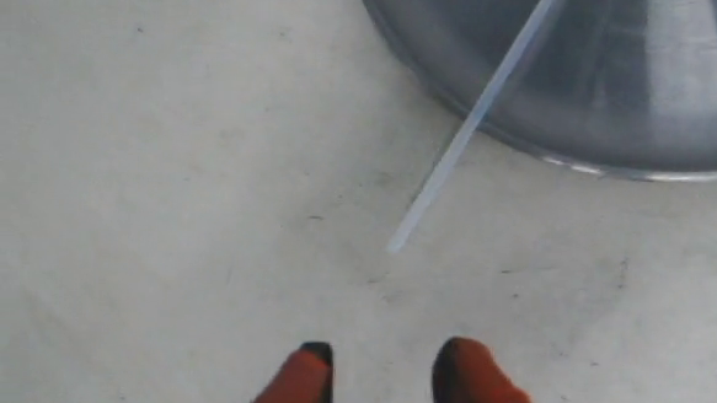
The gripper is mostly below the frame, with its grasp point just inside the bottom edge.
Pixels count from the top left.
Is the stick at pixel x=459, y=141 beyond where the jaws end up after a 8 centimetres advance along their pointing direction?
yes
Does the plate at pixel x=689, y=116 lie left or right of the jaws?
right
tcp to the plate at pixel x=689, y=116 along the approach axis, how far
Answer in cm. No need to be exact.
approx. 13 centimetres
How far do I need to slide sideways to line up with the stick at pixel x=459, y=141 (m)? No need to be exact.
right: 0.03 metres
